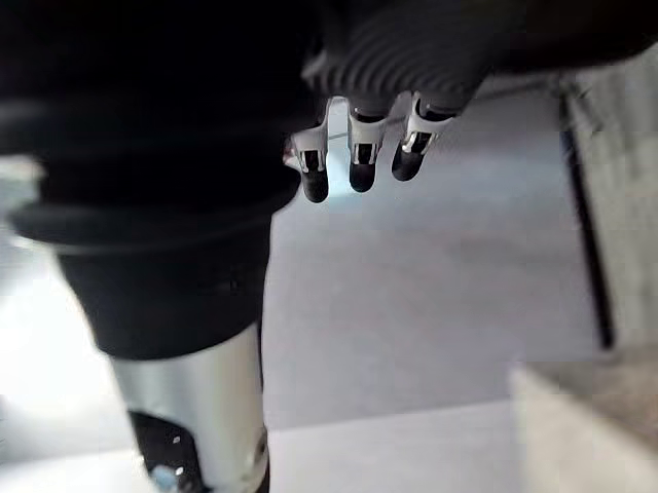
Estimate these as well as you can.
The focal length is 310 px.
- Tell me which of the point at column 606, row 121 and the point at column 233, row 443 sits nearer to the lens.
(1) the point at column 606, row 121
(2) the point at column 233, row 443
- (2)
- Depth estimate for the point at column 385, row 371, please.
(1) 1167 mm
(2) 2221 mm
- (1)
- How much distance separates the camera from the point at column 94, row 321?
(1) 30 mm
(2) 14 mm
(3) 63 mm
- (3)
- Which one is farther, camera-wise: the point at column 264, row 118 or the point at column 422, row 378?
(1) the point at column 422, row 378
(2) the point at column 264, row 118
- (1)
